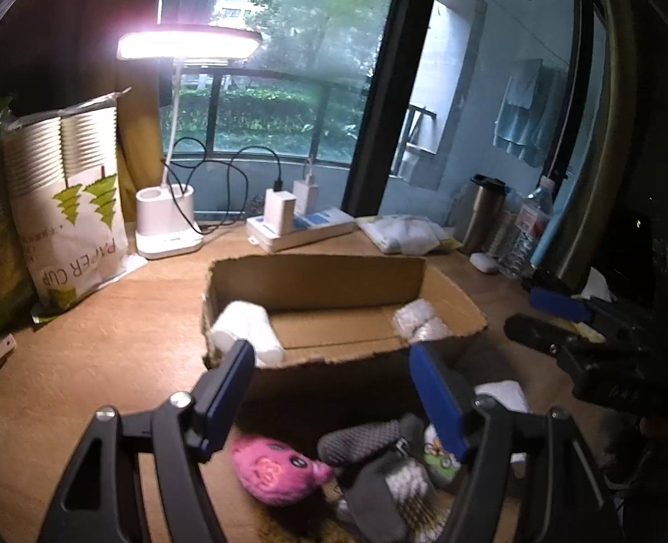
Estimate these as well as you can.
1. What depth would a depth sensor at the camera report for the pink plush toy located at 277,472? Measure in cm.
12.7 centimetres
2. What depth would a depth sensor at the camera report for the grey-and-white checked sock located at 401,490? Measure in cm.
13.7 centimetres
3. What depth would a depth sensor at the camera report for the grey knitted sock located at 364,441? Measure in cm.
16.2 centimetres
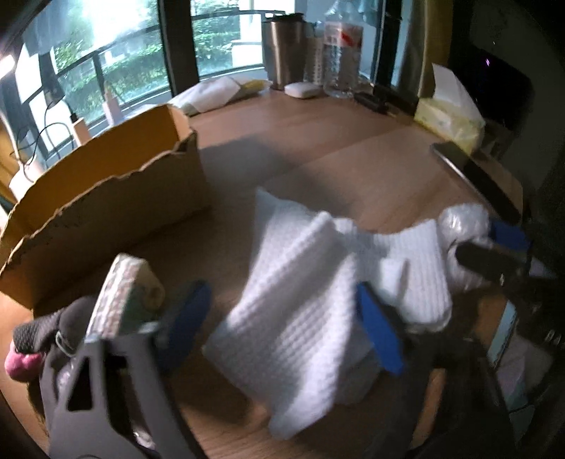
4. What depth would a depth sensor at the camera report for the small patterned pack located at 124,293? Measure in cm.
8.1 centimetres
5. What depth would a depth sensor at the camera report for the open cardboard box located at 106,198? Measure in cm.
10.6 centimetres
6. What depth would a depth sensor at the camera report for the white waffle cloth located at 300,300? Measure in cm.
10.8 centimetres
